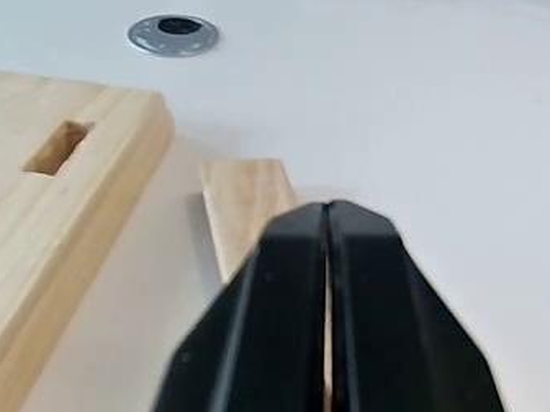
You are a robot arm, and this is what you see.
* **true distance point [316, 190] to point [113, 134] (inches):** 3.6
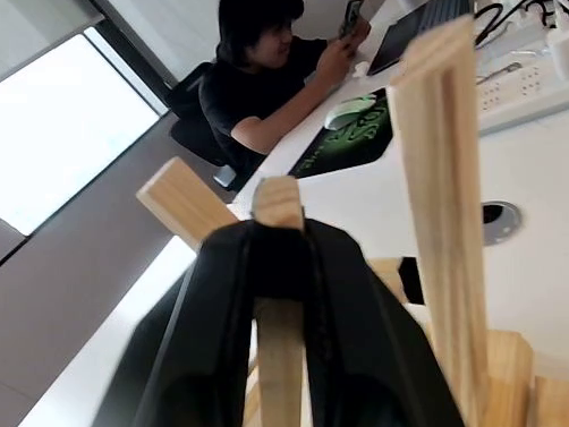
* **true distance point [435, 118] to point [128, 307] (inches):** 30.6
